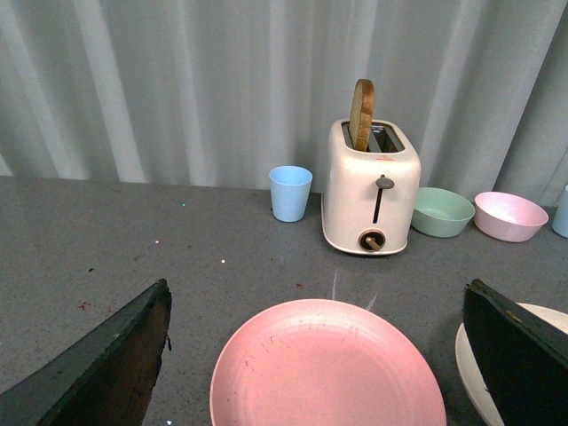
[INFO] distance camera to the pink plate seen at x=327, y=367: 401 mm
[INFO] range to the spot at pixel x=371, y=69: 633 mm
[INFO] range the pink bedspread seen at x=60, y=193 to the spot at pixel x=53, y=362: pink bedspread not found
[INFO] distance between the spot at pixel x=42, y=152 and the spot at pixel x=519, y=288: 946 mm
